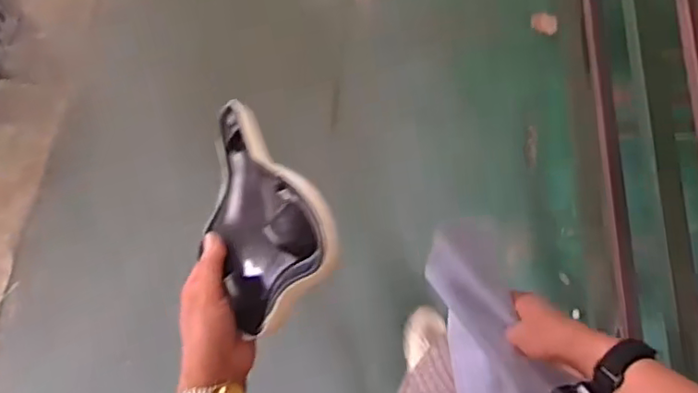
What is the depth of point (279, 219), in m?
0.516
